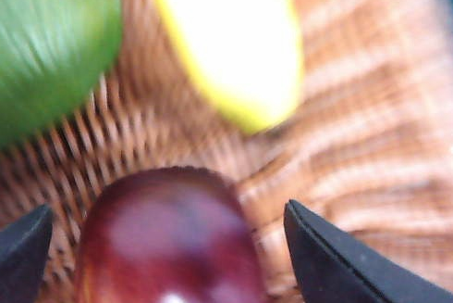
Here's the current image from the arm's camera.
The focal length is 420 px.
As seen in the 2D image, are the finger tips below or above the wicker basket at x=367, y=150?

below

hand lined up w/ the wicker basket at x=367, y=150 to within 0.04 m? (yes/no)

no

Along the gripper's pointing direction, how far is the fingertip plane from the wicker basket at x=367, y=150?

approx. 37 mm

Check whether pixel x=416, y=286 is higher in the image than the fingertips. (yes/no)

no

